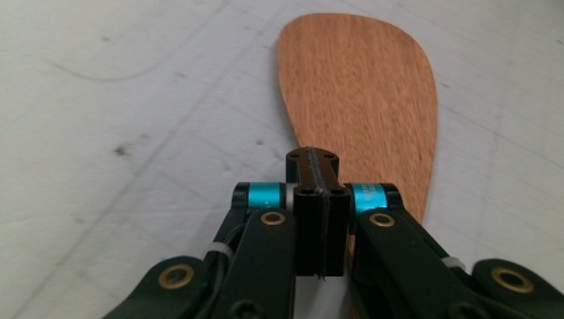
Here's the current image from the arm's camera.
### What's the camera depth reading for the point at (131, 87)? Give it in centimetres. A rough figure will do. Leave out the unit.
12

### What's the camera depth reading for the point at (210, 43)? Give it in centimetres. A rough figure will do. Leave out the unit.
14

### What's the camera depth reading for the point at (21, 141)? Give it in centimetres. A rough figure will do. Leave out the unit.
10

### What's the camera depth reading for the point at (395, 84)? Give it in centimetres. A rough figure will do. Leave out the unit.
12

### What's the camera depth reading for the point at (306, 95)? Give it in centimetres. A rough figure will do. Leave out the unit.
11

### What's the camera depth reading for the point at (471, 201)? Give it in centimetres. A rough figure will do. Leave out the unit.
12

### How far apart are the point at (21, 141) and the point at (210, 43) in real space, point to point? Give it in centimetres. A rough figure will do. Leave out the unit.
8

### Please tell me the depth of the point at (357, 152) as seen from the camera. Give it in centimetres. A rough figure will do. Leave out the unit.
10

